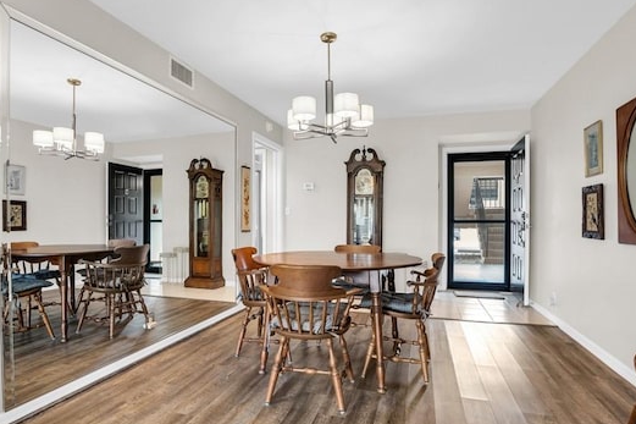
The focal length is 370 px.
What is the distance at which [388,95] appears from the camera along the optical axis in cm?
450

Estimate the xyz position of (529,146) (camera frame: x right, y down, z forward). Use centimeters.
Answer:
(267, -83, 488)

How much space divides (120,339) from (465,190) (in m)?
5.15

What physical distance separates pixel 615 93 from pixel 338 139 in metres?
3.35

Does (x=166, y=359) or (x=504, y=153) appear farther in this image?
(x=504, y=153)

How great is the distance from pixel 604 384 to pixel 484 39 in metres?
2.68

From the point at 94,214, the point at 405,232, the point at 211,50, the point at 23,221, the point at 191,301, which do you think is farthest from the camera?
the point at 405,232

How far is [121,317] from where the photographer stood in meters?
3.05

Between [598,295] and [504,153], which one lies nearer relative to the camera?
[598,295]

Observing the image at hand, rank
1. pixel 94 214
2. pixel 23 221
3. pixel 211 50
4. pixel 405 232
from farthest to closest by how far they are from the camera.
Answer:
pixel 405 232 → pixel 211 50 → pixel 94 214 → pixel 23 221

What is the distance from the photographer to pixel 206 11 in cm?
261

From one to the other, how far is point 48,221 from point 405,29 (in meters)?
2.91

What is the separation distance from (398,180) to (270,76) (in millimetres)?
2505

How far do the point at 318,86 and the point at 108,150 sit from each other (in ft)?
7.37

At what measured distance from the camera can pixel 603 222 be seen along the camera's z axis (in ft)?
9.93

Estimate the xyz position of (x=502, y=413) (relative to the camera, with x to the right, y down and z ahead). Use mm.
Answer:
(1028, 1131, 2091)

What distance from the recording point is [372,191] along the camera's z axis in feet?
18.0

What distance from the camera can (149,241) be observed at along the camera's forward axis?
11.0ft

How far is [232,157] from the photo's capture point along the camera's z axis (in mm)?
4359

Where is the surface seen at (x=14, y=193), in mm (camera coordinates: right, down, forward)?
(-1704, -102, 1973)

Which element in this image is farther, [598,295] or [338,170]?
[338,170]

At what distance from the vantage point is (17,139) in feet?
6.57

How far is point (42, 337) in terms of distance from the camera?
246cm
